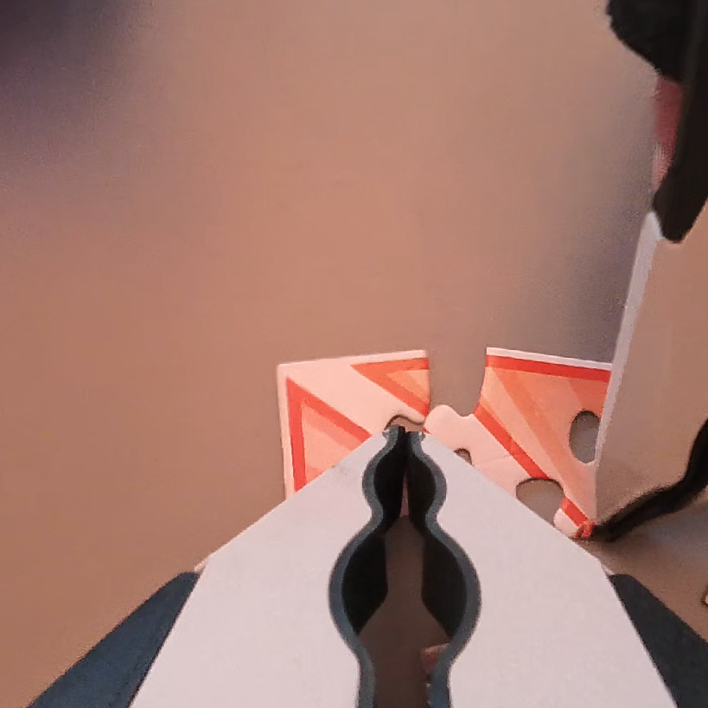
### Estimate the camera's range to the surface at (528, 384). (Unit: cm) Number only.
15.6

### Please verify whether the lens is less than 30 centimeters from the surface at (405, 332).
yes

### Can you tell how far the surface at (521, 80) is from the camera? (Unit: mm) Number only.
184

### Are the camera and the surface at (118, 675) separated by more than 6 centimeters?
yes

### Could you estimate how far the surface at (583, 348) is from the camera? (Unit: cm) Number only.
15.8

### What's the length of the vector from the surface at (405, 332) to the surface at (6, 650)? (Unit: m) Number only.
0.110

